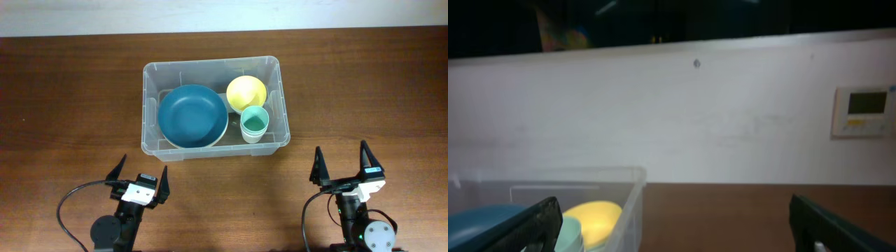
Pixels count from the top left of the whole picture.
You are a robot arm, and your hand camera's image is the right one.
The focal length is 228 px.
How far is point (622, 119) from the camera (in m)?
0.64
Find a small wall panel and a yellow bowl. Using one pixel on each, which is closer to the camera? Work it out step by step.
Small wall panel: pixel (862, 110), depth: about 55.3 cm
Yellow bowl: pixel (591, 220), depth: about 41.8 cm
Comparison: 41.8 < 55.3
Closer to the camera: yellow bowl
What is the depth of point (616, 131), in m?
0.65
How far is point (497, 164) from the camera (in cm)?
71.6
